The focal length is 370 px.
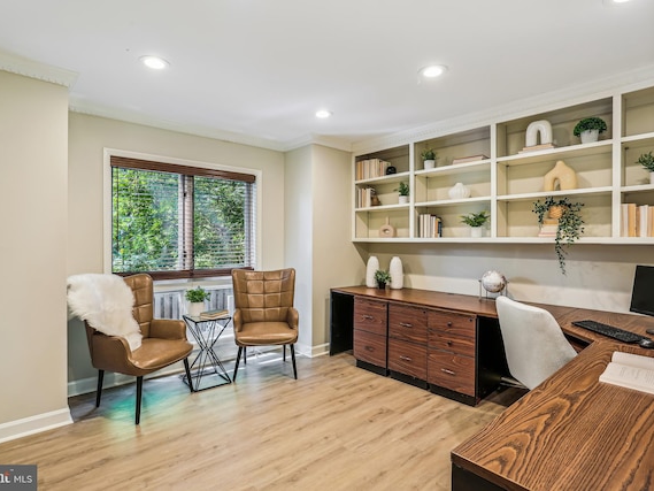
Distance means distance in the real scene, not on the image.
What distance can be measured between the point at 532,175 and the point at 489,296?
115 centimetres

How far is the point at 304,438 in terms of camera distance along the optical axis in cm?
246

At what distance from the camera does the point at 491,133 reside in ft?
10.7

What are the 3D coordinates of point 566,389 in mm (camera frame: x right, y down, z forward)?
(866, 520, 1351)

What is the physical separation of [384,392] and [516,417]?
2217 millimetres

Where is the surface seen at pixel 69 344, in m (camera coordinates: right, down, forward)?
(-2.15, 0.82, 3.09)

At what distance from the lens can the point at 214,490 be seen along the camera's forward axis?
1946 millimetres

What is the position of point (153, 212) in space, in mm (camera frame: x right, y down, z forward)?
(-1671, -322, 3570)

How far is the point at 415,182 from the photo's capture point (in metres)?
3.88

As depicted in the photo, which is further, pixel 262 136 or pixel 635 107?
pixel 262 136

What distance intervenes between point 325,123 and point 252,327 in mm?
2127

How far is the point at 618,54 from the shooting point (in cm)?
231

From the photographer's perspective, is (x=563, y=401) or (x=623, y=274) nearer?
(x=563, y=401)

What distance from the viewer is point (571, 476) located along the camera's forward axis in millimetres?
840

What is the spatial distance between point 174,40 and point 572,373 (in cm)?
264

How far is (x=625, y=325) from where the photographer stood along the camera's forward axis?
2408 mm

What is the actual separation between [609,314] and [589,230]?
2.17 feet

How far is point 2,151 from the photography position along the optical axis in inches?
93.0

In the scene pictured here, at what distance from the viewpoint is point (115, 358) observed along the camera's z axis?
2686 mm

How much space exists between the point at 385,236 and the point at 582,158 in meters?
1.98

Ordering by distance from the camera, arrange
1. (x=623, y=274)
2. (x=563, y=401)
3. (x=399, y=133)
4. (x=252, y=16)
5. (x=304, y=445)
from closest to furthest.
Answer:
(x=563, y=401), (x=252, y=16), (x=304, y=445), (x=623, y=274), (x=399, y=133)

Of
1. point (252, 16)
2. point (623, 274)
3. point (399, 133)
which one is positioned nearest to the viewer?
point (252, 16)
